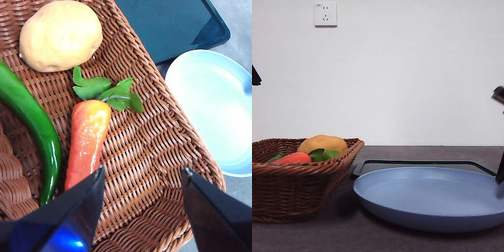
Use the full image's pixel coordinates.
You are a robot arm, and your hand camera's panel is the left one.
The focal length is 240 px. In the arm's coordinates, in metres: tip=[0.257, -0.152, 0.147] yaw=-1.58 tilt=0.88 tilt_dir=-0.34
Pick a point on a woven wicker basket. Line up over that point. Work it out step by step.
Woven wicker basket: pixel (150, 151)
Spot straight below the gripper: (96, 207)
Error right in the picture ≈ 0.057 m
Error up in the picture ≈ 0.064 m
Picture right, in the arm's axes = (cos(yaw), sin(yaw)) = (cos(-1.58), sin(-1.58)) = (-0.009, -1.000)
Picture up, in the arm's axes = (-sin(yaw), cos(yaw)) = (1.000, -0.009)
Move = error right × picture right + error up × picture up = 0.057 × (-0.009, -1.000) + 0.064 × (1.000, -0.009) = (0.063, -0.058) m
Target = tip + move = (0.257, -0.152) + (0.063, -0.058) = (0.320, -0.210) m
Distance to move = √(0.063² + (-0.058)²) = 0.086 m
Lined up before the move (within 0.02 m)? 0.086 ≥ 0.02, so no
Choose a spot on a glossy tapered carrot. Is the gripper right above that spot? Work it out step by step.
Glossy tapered carrot: pixel (87, 143)
Spot straight below the gripper: (96, 207)
Error right in the picture ≈ -0.020 m
Error up in the picture ≈ 0.054 m
Picture right, in the arm's axes = (cos(yaw), sin(yaw)) = (cos(-1.58), sin(-1.58)) = (-0.009, -1.000)
Picture up, in the arm's axes = (-sin(yaw), cos(yaw)) = (1.000, -0.009)
Move = error right × picture right + error up × picture up = -0.020 × (-0.009, -1.000) + 0.054 × (1.000, -0.009) = (0.054, 0.020) m
Target = tip + move = (0.257, -0.152) + (0.054, 0.020) = (0.311, -0.132) m
Distance to move = √(0.054² + 0.020²) = 0.058 m
Lined up (within 0.02 m)? 0.058 ≥ 0.02, so no
